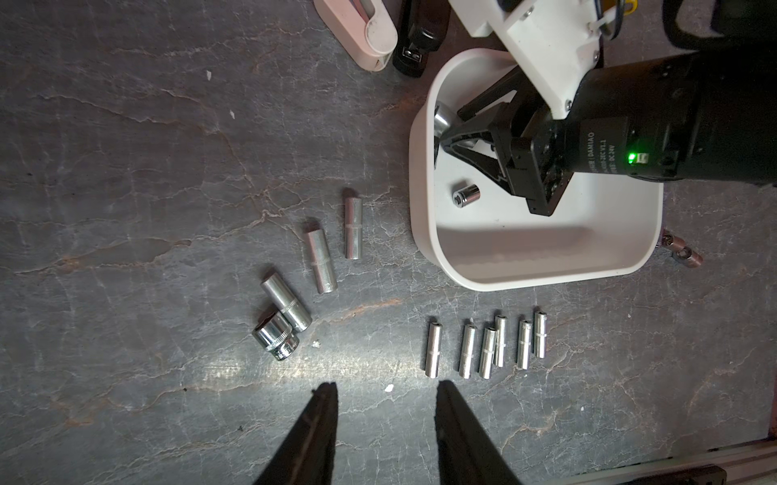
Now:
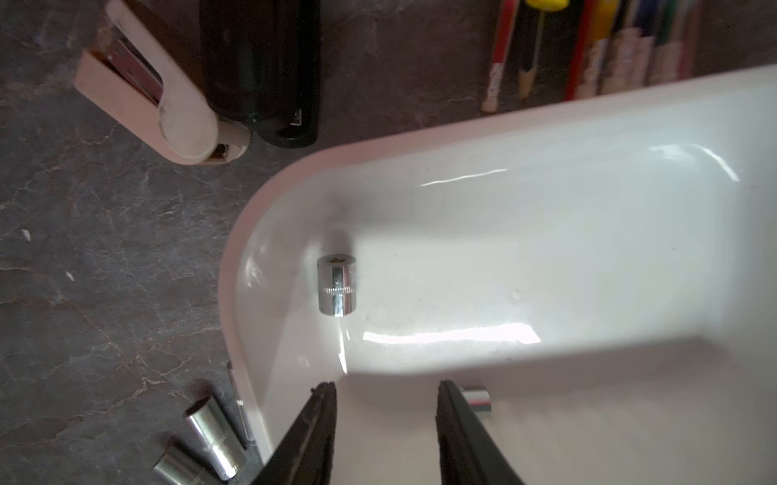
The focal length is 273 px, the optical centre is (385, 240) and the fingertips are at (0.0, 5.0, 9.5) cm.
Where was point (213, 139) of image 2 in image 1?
[393, 47]
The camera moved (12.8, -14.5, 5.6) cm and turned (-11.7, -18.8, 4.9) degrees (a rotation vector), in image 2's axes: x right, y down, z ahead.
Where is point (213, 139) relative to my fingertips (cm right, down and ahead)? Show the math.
Match in image 1: (393, 47)
Lens distortion: small
Without the rotation = (393, 47) rotated by (11.7, 18.8, -4.9) degrees = (474, -74)
Disparity in x = 474 - 213 = 261 px
Pixels from centre = 474 - 385 = 89 px
Depth = (focal length × move right - pixels from centre × move ahead) / disparity = (273 × 12.8 - 89 × 5.6) / 261 = (3494.4 - 498.4) / 261 = 2996 / 261 = 11.5 cm
Right of the camera ≈ -7.3 cm
Down from the camera ≈ -4.0 cm
Offset = (right, down, depth) - fingertips = (-7.3, -4.0, 11.5) - (0.0, 5.0, 9.5) = (-7.3, -9.0, 2.0) cm
Would closing now pinch that exact spot? no
